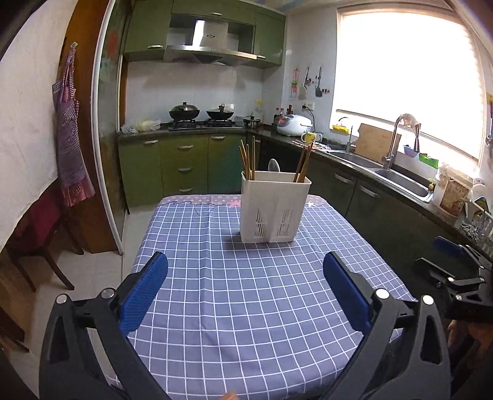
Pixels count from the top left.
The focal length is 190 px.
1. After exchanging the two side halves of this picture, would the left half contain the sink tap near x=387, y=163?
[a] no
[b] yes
[b] yes
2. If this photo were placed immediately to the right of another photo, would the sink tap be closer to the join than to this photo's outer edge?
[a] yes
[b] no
[b] no
